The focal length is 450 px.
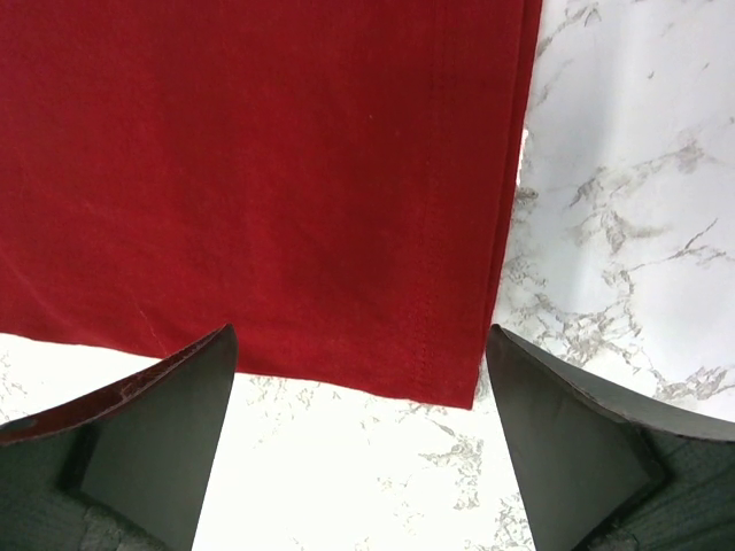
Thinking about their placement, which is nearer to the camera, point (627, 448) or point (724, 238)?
point (627, 448)

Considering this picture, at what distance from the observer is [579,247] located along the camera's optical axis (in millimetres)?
150

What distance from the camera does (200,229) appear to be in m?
0.168

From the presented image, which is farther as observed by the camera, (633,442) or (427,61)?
(427,61)

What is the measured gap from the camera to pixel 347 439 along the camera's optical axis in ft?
0.672

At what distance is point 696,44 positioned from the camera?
0.122 m

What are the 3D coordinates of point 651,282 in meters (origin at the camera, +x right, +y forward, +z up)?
(0.096, 0.150, -0.002)

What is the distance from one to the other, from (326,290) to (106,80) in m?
0.106

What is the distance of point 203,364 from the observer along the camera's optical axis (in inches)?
4.75

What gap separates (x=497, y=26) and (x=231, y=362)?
12.8 cm

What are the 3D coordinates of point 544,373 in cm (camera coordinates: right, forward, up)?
(4.1, 10.2, -2.2)

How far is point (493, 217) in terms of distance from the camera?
5.78 inches

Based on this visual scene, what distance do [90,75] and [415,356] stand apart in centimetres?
15.4

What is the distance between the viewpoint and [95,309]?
195 millimetres

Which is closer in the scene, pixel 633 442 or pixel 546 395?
pixel 633 442

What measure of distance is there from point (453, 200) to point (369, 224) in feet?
0.097

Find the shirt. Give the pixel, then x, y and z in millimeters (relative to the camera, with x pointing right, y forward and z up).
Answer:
(264, 172), at (-35, 155, 36)

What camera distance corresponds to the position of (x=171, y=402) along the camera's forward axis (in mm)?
100
